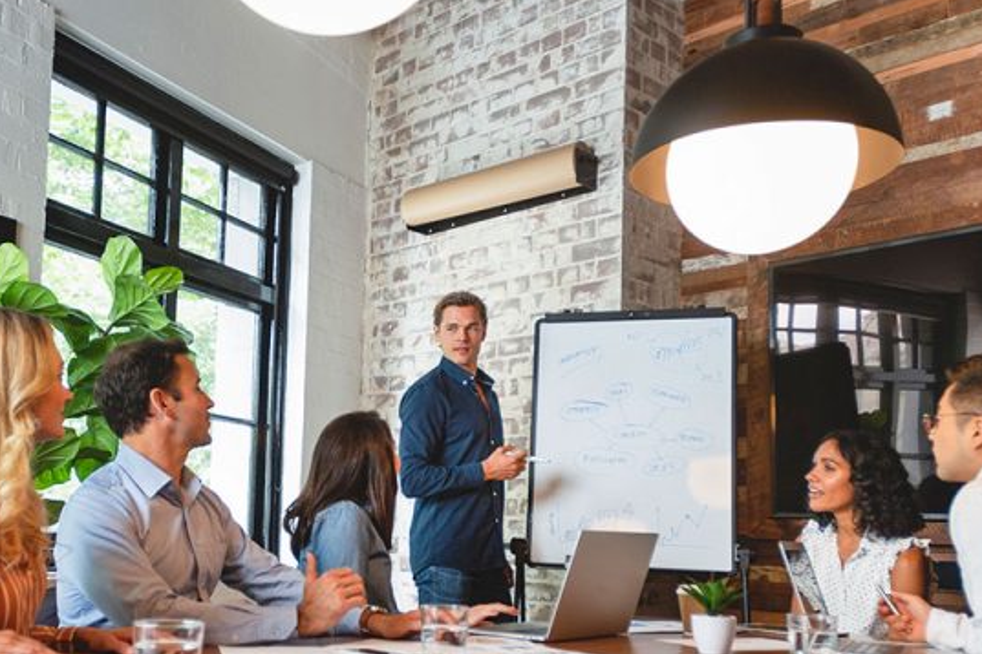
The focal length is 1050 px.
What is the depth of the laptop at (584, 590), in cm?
214.1
